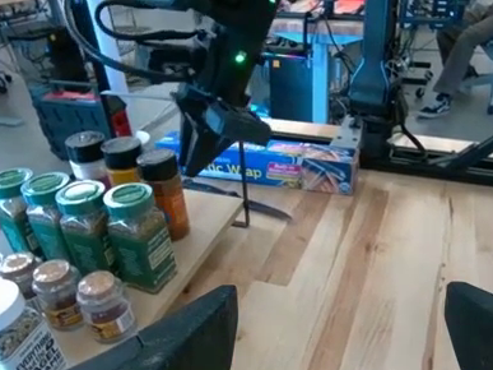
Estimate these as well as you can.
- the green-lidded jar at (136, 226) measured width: 0.052 metres
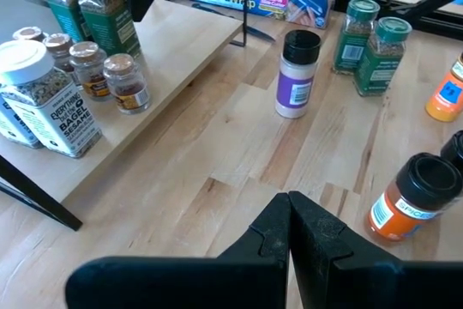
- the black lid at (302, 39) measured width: 0.042 metres
